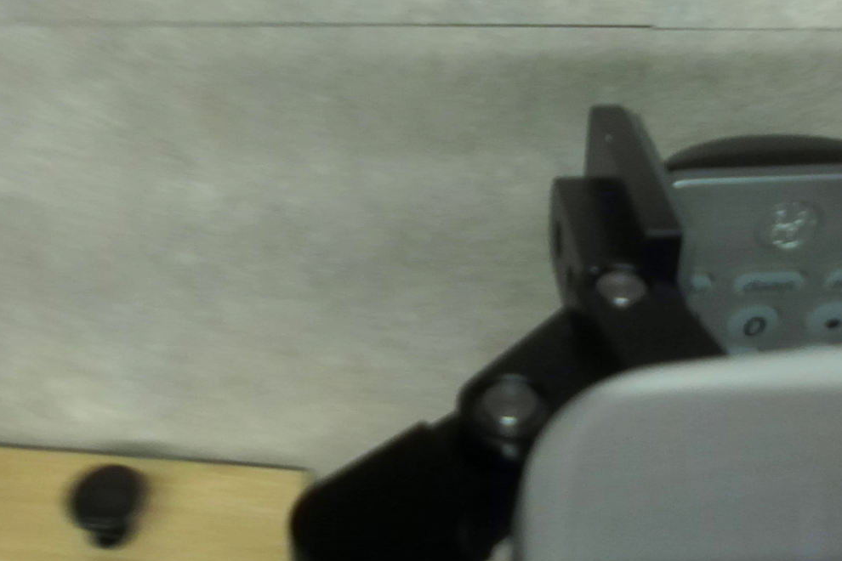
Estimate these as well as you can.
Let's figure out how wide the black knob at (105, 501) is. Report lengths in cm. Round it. 3 cm.
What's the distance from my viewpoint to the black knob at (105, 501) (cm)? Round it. 38 cm.
